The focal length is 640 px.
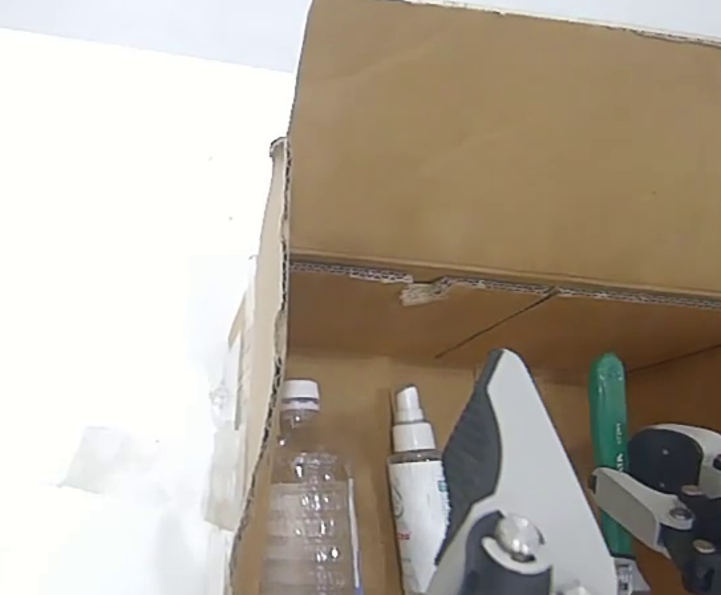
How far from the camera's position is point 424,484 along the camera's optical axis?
1.318ft

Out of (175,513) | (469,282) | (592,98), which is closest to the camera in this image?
(592,98)

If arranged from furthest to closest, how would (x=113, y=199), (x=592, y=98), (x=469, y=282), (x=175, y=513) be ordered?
(x=113, y=199) > (x=175, y=513) > (x=469, y=282) > (x=592, y=98)

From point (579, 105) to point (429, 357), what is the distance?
0.217 meters

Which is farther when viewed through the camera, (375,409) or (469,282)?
(375,409)

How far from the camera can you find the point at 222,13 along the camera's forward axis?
125.8 cm

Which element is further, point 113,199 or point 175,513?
point 113,199

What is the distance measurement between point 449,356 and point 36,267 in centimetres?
30.7

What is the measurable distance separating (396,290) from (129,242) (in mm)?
219

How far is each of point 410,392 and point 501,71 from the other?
0.660ft

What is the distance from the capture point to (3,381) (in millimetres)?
404

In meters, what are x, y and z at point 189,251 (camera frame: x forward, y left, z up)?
(0.475, 0.127, 0.036)

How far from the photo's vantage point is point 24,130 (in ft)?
1.515

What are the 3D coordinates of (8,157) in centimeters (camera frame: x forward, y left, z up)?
(45.2, 27.0, 11.4)

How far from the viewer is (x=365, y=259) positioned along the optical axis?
13.30 inches

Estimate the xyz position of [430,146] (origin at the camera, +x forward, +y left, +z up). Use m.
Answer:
(0.311, -0.030, 0.068)

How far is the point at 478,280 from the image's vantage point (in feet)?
1.175

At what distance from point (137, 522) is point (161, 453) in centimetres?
5.0

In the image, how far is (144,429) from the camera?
16.82 inches

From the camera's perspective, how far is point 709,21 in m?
1.605

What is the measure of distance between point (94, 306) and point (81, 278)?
0.080 ft

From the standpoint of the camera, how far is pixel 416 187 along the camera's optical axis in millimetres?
321

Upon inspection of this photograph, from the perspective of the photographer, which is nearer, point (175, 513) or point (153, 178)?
point (175, 513)
